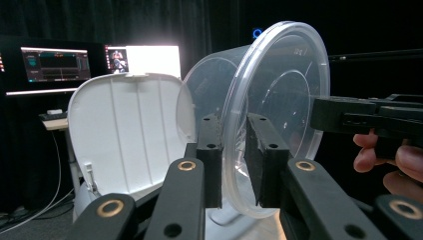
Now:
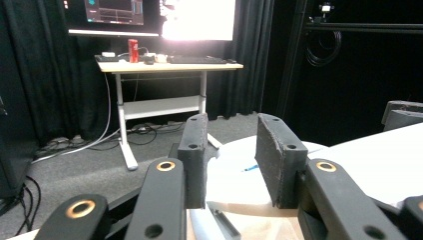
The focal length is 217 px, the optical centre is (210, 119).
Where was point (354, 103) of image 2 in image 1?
hidden
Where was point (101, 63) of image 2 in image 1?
[46, 122]
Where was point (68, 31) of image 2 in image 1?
[5, 94]
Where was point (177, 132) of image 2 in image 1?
hidden
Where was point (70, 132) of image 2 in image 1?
[10, 205]
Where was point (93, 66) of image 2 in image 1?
[37, 126]
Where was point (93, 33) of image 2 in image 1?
[35, 93]
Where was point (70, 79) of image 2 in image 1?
[9, 144]
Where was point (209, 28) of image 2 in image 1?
hidden
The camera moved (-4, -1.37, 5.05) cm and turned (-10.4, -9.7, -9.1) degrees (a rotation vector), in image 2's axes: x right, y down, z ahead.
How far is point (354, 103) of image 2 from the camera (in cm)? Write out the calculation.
Match in image 1: hidden, so can't triangulate
Depth by eye: about 127.6 cm
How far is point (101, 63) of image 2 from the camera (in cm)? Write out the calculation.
Match in image 1: (46, 122)
Lens distortion: small
Corrected for the turn = (46, 122) rotated by (10.4, 9.7, 9.1) degrees = (99, 63)
Shift in x = 99 - 101 = -2 px, too small to triangulate
Depth by eye: about 132.3 cm
